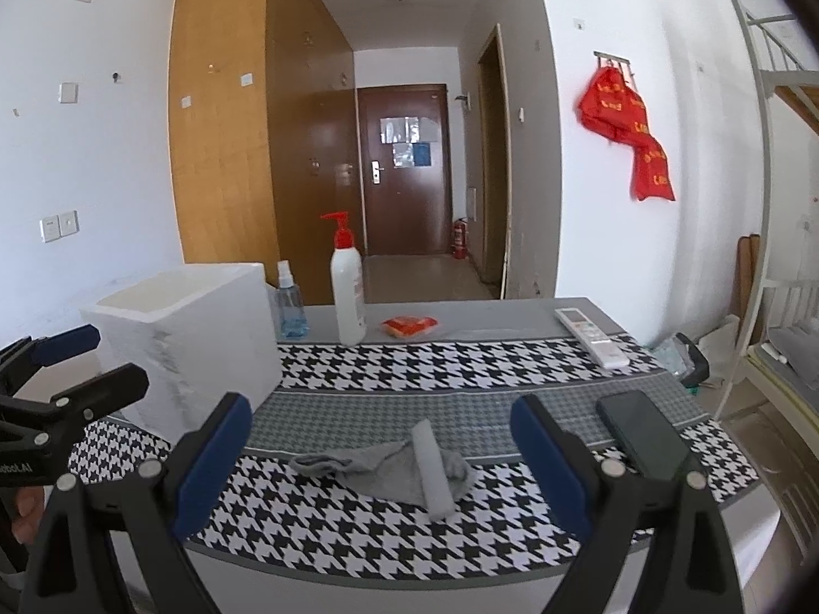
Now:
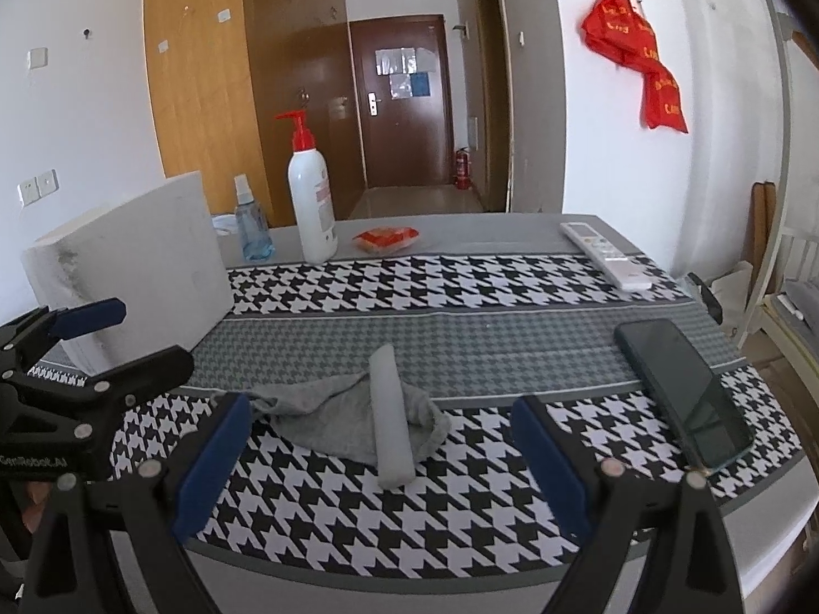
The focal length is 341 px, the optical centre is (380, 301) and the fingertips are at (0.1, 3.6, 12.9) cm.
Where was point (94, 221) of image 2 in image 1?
[185, 307]
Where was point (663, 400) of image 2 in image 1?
[632, 453]
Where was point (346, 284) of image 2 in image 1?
[380, 366]
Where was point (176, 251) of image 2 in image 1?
[244, 334]
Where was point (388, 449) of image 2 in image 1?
[433, 494]
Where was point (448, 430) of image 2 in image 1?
[474, 480]
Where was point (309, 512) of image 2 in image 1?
[378, 540]
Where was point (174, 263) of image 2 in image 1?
[241, 344]
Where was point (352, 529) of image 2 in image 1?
[412, 550]
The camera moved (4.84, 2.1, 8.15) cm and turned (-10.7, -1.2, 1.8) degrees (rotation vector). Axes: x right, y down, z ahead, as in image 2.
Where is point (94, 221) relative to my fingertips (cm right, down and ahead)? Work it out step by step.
Match in image 1: (185, 307)
Lens distortion: too large to triangulate
Depth by eye ≈ 18.3 cm
Right of the camera ≈ -21.4 cm
Down from the camera ≈ -6.0 cm
Offset = (right, down, depth) - fingertips = (-21.4, -6.0, 18.3) - (0.1, 3.6, 12.9) = (-21.5, -9.6, 5.4) cm
Between the fingers? no
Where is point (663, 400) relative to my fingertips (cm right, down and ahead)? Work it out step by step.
Match in image 1: (632, 453)
Lens distortion: too large to triangulate
Depth by eye ≈ 17.3 cm
Right of the camera ≈ 20.3 cm
Down from the camera ≈ 7.1 cm
Offset = (right, down, depth) - fingertips = (20.3, 7.1, 17.3) - (0.1, 3.6, 12.9) = (20.2, 3.5, 4.4) cm
Between the fingers? no
